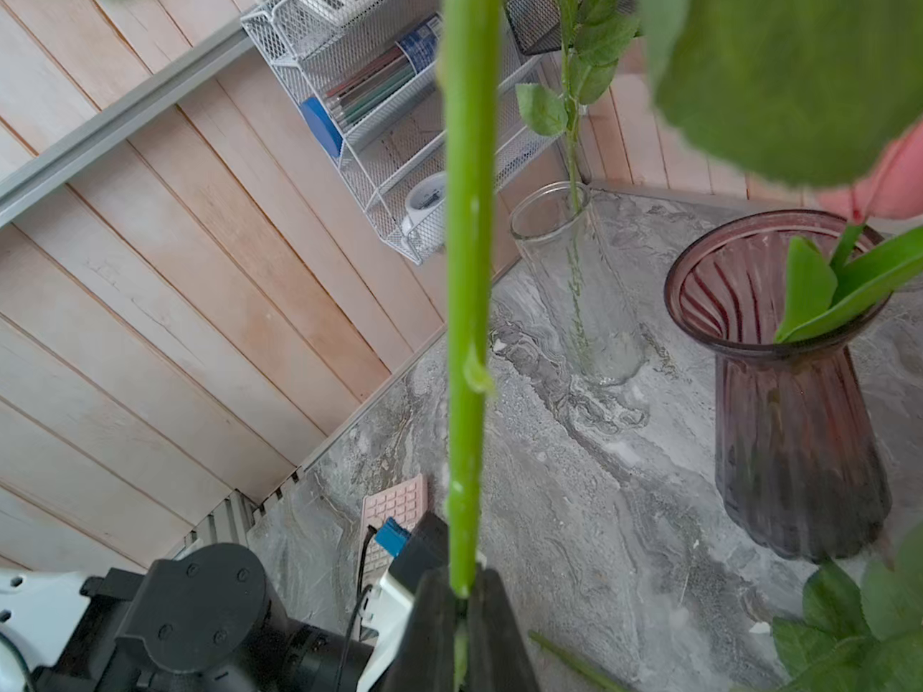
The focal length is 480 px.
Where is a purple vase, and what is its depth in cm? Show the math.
Pixel: (800, 471)
Opposite edges: (750, 216), (846, 556)
Size in the image = √((846 − 750)² + (556 − 216)²) = 353 px
Physical size ≈ 22.6 cm
Depth = focal length × physical size / size in the image = 480 × 22.6 / 353 = 30.7 cm
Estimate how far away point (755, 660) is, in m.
0.319
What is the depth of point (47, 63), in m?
0.478
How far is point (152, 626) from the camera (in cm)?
22.5
